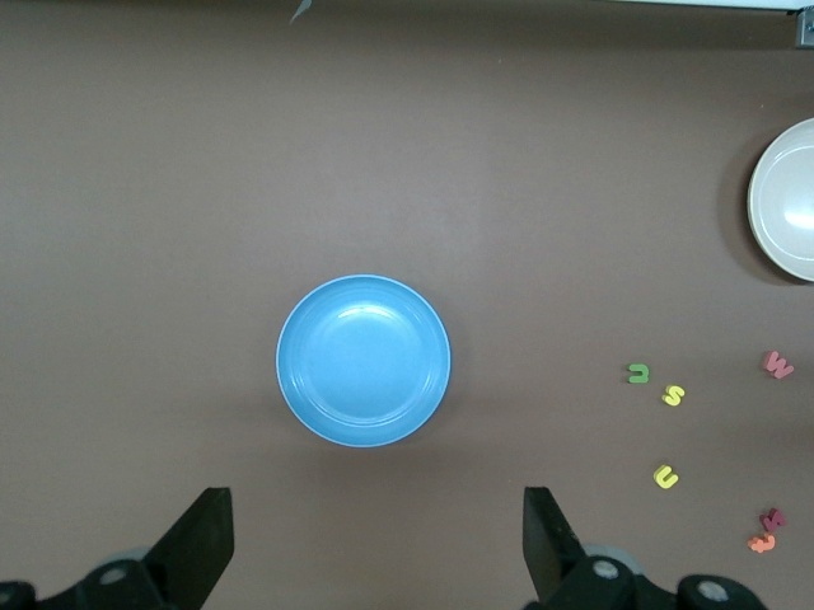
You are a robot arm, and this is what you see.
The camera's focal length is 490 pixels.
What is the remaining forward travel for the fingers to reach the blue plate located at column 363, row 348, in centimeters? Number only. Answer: 41.3
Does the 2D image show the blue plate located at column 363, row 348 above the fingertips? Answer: yes
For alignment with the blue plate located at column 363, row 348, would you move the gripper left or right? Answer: left
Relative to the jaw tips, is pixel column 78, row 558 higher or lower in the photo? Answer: lower
